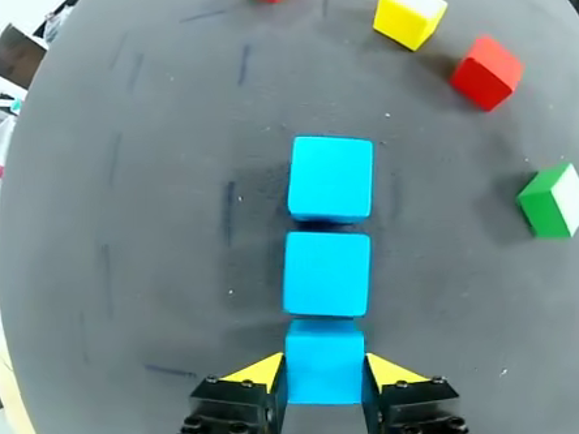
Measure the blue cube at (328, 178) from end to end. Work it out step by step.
Real span ≈ 3.0 cm
Opposite edges: (290, 177), (372, 181)
Span in pixels = √((372 - 290)² + (181 - 177)²) = 82 px
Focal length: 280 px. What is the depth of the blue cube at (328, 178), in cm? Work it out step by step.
Distance = focal length × real span / span in pixels = 280 × 3.0 / 82 = 10.2 cm
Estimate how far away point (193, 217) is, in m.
0.127
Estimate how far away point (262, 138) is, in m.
0.127
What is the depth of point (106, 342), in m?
0.127
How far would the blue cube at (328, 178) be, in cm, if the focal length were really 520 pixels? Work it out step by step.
Distance = focal length × real span / span in pixels = 520 × 3.0 / 82 = 19.0 cm
